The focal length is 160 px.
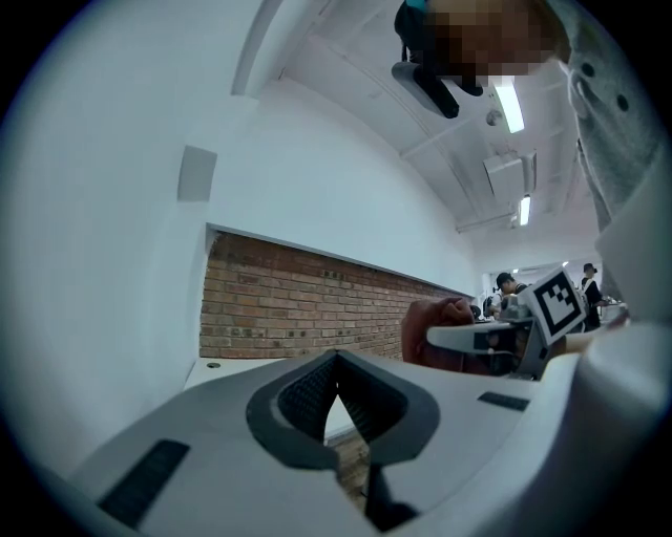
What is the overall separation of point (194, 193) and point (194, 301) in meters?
0.517

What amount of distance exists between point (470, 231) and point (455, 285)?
211.0 centimetres

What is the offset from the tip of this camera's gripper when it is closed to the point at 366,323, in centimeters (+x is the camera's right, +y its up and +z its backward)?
(25.9, -39.7, -120.3)

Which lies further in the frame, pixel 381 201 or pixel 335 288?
pixel 381 201

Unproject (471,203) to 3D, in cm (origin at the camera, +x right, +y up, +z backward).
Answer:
(293.3, 144.9, -267.5)

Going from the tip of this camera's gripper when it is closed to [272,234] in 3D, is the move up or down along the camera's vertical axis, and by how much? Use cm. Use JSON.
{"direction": "up", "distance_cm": 25.6}

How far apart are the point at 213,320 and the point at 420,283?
2152 millimetres

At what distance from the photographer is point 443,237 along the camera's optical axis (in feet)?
7.932

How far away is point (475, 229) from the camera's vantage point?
10.470 feet

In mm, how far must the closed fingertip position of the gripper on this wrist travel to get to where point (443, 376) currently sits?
66

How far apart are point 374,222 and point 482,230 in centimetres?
446.0

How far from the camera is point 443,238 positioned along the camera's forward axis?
240.8 centimetres

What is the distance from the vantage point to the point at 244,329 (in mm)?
803

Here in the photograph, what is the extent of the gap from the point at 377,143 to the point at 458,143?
54.75 inches

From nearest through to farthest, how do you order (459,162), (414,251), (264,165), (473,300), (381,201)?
(264,165), (381,201), (414,251), (459,162), (473,300)

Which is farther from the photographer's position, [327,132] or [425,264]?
[425,264]

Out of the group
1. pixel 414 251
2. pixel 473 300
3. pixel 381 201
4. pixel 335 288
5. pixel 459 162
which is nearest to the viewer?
pixel 335 288

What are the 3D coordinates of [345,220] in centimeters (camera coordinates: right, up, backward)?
(7.6, 37.6, -115.7)

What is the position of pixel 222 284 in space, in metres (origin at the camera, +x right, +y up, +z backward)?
(-0.632, -0.077, -0.779)

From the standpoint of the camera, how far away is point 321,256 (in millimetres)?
1173

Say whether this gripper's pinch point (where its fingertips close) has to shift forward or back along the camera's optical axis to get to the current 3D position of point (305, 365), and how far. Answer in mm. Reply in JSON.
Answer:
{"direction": "back", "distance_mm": 26}

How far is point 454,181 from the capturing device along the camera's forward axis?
234.8 cm

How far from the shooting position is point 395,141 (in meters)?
1.859

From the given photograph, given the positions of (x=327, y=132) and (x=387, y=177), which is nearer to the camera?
(x=327, y=132)

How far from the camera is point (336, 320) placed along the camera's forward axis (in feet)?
3.784

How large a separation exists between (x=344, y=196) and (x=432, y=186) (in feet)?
8.025

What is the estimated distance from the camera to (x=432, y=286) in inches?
84.00
